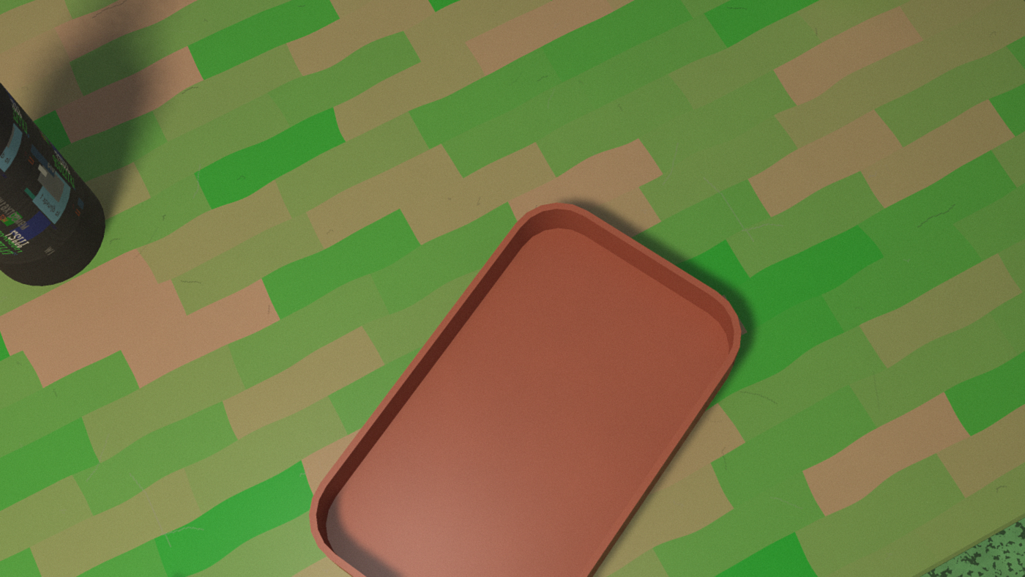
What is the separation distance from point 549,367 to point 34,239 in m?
0.316

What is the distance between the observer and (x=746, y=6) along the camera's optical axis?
36.08 inches

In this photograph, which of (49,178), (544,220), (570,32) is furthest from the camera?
(570,32)

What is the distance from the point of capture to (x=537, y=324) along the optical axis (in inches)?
33.31

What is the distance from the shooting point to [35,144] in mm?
776

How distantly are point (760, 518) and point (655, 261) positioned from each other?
0.163 m

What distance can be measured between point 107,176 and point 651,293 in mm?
362

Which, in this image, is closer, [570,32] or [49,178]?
[49,178]

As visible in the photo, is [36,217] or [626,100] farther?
[626,100]

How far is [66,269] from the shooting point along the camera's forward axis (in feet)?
2.840

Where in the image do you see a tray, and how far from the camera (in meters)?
[531, 411], 0.828 meters

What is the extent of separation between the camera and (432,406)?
32.76 inches

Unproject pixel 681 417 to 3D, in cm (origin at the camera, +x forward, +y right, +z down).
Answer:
(82.2, 10.1, 7.7)

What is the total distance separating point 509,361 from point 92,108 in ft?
1.091

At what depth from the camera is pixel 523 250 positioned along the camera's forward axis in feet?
2.832

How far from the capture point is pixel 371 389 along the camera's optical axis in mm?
841

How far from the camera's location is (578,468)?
814mm

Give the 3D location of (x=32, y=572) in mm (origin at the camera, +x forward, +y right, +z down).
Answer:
(814, -284, 168)
